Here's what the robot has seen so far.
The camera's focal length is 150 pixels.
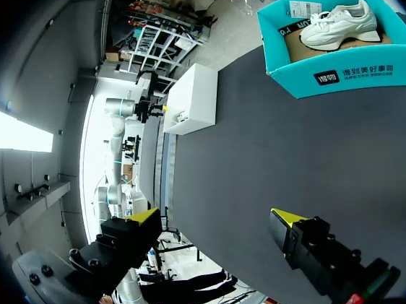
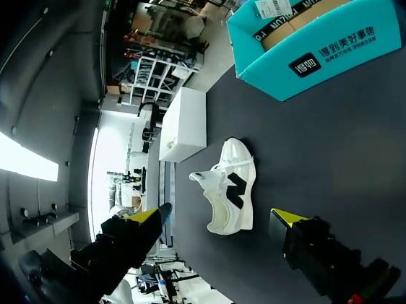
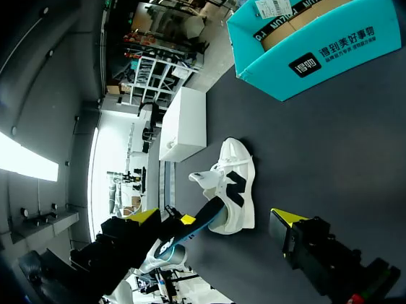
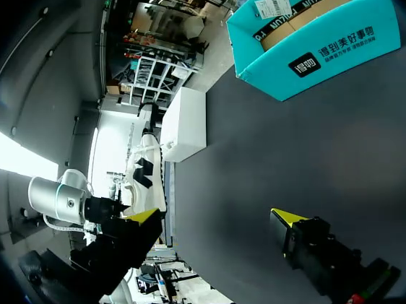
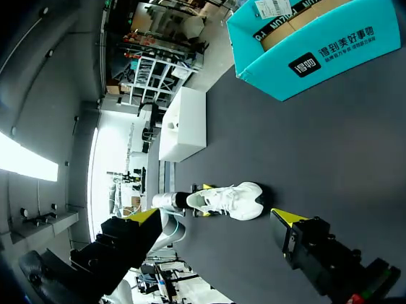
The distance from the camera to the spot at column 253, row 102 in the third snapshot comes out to 0.45m.
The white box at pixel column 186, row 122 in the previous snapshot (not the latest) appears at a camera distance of 0.67m.
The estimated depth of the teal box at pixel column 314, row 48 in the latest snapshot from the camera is 0.16m.
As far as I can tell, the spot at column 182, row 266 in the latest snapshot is 2.02m from the camera.
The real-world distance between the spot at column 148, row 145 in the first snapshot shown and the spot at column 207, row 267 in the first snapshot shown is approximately 2.16m.
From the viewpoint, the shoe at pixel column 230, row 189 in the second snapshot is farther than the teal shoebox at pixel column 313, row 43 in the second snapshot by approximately 0.23m.
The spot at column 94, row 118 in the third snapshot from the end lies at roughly 4.16m from the camera.
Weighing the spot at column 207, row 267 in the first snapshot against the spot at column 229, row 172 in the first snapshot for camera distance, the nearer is the spot at column 229, row 172 in the first snapshot.
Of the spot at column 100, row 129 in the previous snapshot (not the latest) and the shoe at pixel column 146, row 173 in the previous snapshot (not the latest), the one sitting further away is the spot at column 100, row 129 in the previous snapshot (not the latest).
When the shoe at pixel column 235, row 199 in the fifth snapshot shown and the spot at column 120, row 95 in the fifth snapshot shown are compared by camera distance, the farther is the spot at column 120, row 95 in the fifth snapshot shown.
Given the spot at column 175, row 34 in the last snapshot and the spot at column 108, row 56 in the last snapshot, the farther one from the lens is the spot at column 175, row 34 in the last snapshot.
